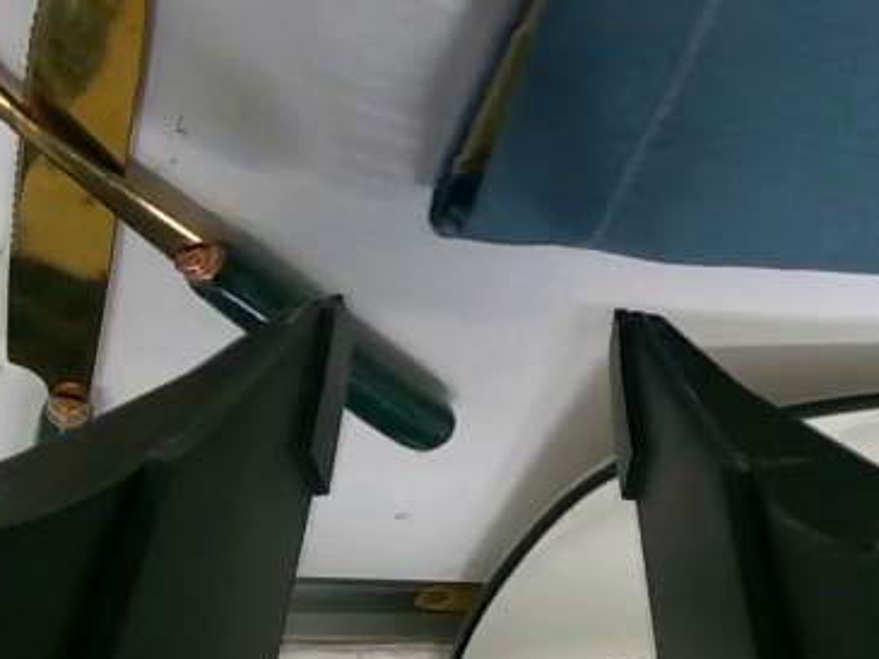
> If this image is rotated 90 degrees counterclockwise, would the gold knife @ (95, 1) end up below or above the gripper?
Below
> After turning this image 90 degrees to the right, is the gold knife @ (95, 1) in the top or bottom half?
Top
